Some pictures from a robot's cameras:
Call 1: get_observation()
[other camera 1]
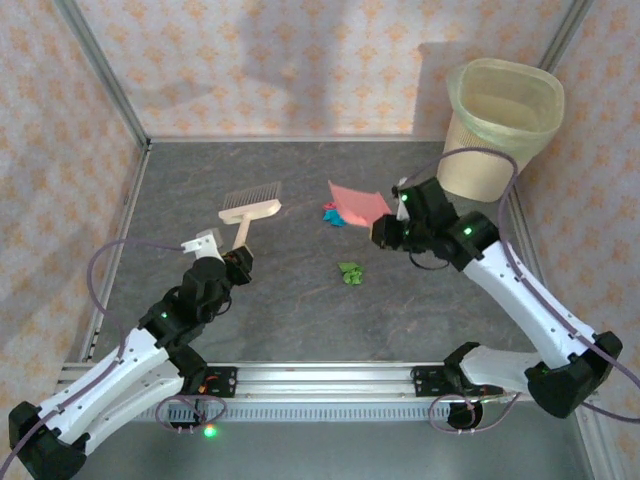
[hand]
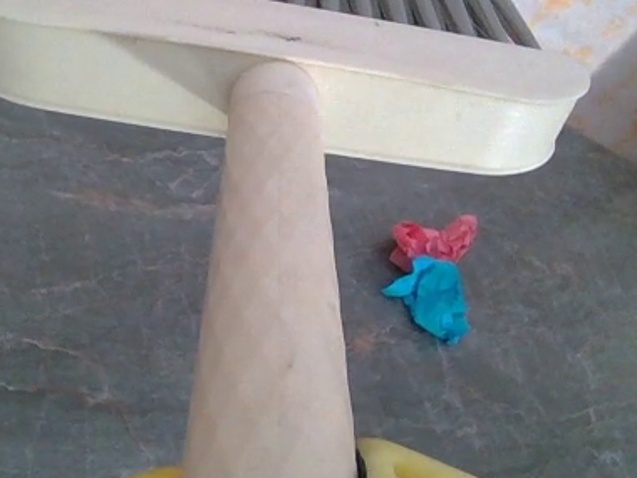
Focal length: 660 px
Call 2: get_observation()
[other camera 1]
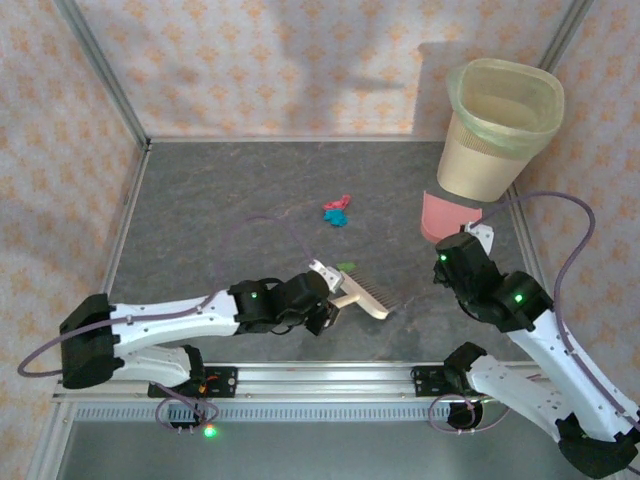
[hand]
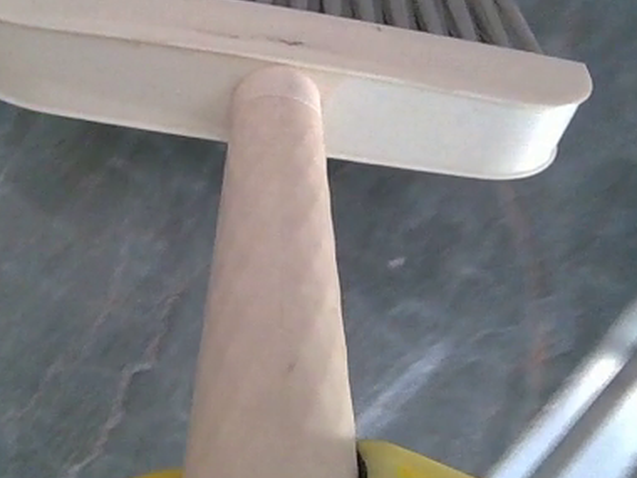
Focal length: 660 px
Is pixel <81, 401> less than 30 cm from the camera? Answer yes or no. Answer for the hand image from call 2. Yes.
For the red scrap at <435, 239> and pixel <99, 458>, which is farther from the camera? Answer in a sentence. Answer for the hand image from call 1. Given the red scrap at <435, 239> and pixel <99, 458>, the farther one from the lens is the red scrap at <435, 239>.
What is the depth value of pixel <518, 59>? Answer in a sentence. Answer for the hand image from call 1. The camera sees pixel <518, 59> at a depth of 16.4 cm.
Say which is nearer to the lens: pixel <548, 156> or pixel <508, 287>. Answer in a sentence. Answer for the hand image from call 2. Pixel <548, 156> and pixel <508, 287> differ in depth, and the closer of them is pixel <548, 156>.
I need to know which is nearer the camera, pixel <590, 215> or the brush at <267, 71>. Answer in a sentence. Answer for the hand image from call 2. Of pixel <590, 215> and the brush at <267, 71>, the lower depth value goes to the brush at <267, 71>.
